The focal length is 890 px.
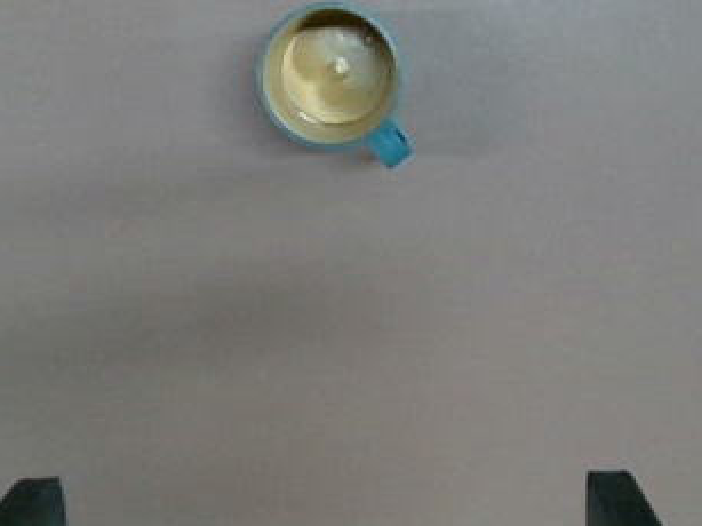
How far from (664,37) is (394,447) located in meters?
0.343

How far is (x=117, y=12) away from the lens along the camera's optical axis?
585 millimetres

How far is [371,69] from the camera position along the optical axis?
0.586m

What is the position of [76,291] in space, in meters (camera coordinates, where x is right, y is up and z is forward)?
(-0.192, -0.019, 0.634)

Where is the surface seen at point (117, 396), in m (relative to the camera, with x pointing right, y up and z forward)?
(-0.166, -0.094, 0.652)

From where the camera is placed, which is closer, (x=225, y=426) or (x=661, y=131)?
(x=661, y=131)

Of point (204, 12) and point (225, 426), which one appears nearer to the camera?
point (204, 12)

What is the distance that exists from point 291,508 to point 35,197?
288 mm

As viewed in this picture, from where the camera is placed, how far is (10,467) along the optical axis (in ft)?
2.191

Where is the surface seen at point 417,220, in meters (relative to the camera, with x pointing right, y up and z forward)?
(0.046, 0.030, 0.612)

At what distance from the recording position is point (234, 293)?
0.630 m

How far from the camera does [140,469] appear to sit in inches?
26.18

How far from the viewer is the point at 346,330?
2.076 feet

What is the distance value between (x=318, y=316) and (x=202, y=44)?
0.670ft

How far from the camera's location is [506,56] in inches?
22.90

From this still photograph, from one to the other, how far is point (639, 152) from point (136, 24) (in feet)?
1.155

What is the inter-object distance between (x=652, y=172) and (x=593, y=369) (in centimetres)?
14.6

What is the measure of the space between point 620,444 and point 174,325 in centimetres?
33.0

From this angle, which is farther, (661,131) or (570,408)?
(570,408)

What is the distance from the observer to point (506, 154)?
1.962 feet

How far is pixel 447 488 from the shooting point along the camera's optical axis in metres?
0.659
